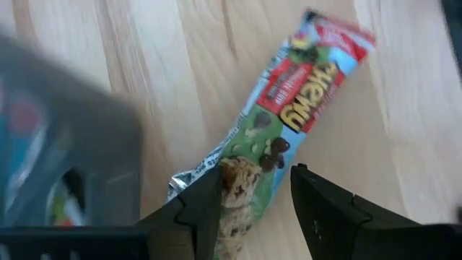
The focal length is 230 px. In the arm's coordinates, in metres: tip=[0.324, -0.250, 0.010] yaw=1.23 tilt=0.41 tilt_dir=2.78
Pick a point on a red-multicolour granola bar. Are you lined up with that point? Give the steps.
Red-multicolour granola bar: pixel (289, 123)
Going straight down, the gripper lands at: (254, 173)
Gap right in the picture ~ 0.015 m
Gap up in the picture ~ 0.022 m
Picture right, in the arm's axes = (cos(yaw), sin(yaw)) = (cos(1.23), sin(1.23)) = (0.334, 0.942)
Picture up, in the arm's axes = (-sin(yaw), cos(yaw)) = (-0.942, 0.334)
Move = gap right * picture right + gap up * picture up = 0.015 * (0.334, 0.942) + 0.022 * (-0.942, 0.334) = (-0.016, 0.021) m
Goal = tip + move = (0.324, -0.250) + (-0.016, 0.021) = (0.308, -0.229) m
Distance to move = sqrt((-0.016)**2 + 0.021**2) = 0.026 m
Lined up (within 0.02 m)? 0.026 >= 0.02, so no
